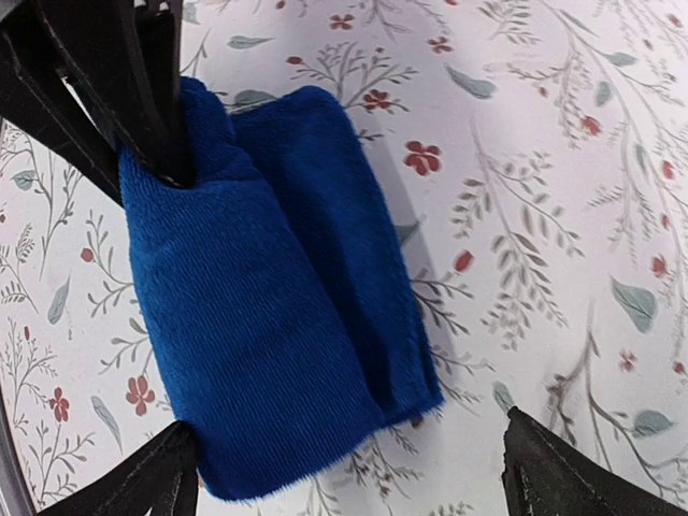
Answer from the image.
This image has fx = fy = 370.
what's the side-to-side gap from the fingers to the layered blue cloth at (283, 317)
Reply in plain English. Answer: To be in line with the layered blue cloth, the fingertips should slide 0.7 inches to the left.
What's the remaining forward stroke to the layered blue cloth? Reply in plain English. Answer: Measured along the approach axis, the fingertips are short of the layered blue cloth by 0.9 inches.
